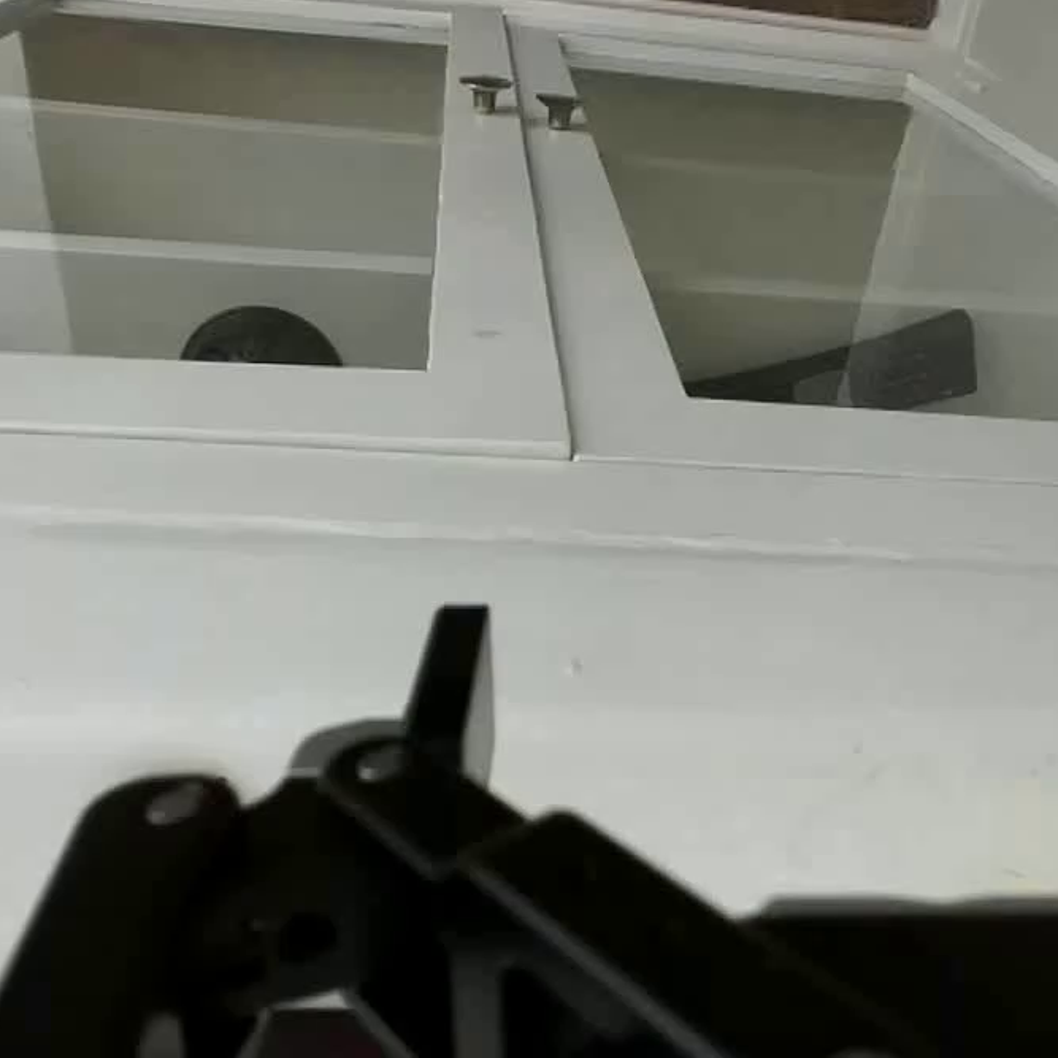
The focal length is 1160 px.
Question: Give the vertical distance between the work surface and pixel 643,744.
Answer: 0.0 cm

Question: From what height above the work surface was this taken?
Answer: 22.3 cm

